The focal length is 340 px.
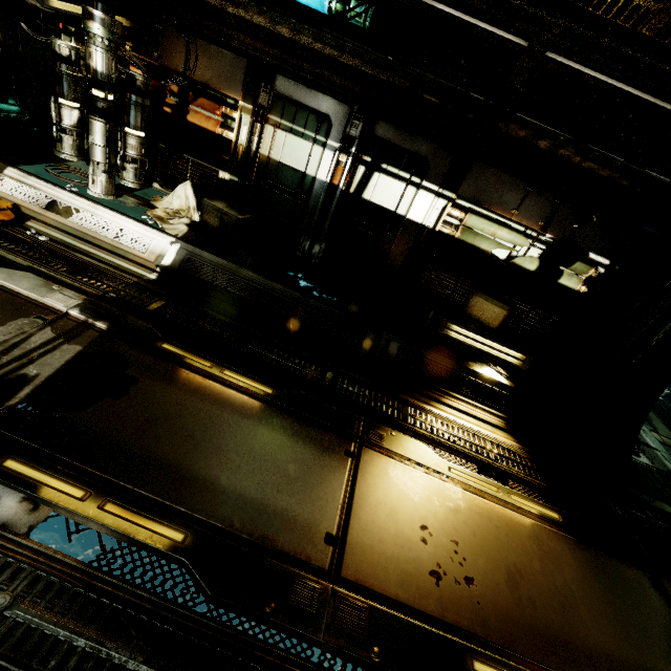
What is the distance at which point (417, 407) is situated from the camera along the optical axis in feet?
15.2

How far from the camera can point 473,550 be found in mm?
3162

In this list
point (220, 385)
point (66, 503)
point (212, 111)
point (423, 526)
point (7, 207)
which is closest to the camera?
point (66, 503)

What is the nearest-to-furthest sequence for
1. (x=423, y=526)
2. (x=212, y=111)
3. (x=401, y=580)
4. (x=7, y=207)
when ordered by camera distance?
(x=401, y=580), (x=423, y=526), (x=7, y=207), (x=212, y=111)

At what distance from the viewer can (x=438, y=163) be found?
5652 millimetres

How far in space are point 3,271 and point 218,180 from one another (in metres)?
3.79

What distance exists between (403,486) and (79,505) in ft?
9.05

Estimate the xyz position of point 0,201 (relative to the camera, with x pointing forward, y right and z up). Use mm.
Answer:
(4984, -4977, 1986)

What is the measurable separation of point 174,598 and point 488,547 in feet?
9.05

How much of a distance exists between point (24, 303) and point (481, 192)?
21.6 ft

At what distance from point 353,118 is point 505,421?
540cm

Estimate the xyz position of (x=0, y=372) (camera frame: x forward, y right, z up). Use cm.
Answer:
(293, -293, -33)

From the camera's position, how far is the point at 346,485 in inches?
128

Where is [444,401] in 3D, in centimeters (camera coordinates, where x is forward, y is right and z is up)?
(506, 164, -99)

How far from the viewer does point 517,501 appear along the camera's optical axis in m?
3.83

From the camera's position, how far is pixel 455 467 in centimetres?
393

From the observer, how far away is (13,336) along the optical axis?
3.28 metres

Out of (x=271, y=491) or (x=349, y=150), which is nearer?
(x=271, y=491)

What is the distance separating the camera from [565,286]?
6152 millimetres

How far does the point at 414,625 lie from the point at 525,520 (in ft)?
6.49

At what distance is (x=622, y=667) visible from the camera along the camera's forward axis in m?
2.77

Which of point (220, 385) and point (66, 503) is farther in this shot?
point (220, 385)

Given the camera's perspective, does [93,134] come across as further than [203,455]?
Yes
